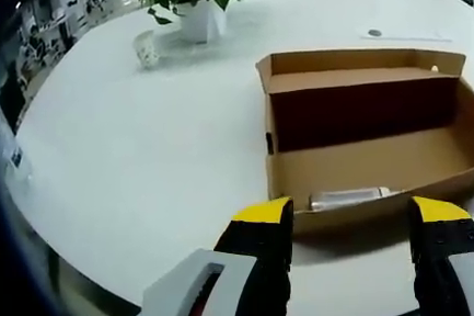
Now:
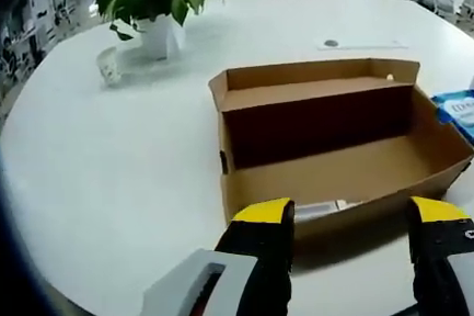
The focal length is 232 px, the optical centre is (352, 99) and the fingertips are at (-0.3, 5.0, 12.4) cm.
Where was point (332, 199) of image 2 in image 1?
[376, 186]
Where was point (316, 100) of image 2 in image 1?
[362, 87]
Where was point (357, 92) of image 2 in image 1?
[402, 81]
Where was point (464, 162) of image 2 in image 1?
out of view
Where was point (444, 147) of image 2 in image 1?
out of view
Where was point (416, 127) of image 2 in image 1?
[459, 120]
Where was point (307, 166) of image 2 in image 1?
[351, 152]
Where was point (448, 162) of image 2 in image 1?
out of view
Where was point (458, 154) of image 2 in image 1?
out of view
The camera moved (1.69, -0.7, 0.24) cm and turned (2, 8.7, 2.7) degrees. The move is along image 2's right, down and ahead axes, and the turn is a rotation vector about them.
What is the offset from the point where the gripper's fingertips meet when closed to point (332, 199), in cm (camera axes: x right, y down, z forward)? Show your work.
Same point in image 1: (376, 186)
Lens distortion: too large to triangulate
Depth ≈ 28.0 cm
Right of the camera ≈ -2.6 cm
Down from the camera ≈ 13.0 cm
From the fingertips = (right, down, depth) - fingertips = (-2.6, 13.0, 28.0) - (-0.3, 5.0, 12.4) = (-2.3, 8.0, 15.6) cm
Between the fingers? no
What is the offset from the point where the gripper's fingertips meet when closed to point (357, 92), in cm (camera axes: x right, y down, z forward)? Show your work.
Same point in image 1: (402, 81)
Lens distortion: too large to triangulate
Depth ≈ 32.5 cm
Right of the camera = (x - centre x) * depth / focal length = (357 - 352) * 32.5 / 232 = 0.7 cm
Down from the camera = (y - centre y) * depth / focal length = (92 - 99) * 32.5 / 232 = -1.0 cm
From the fingertips = (right, down, depth) - fingertips = (0.7, -1.0, 32.5) - (-0.3, 5.0, 12.4) = (1.0, -6.0, 20.1) cm
Between the fingers? no
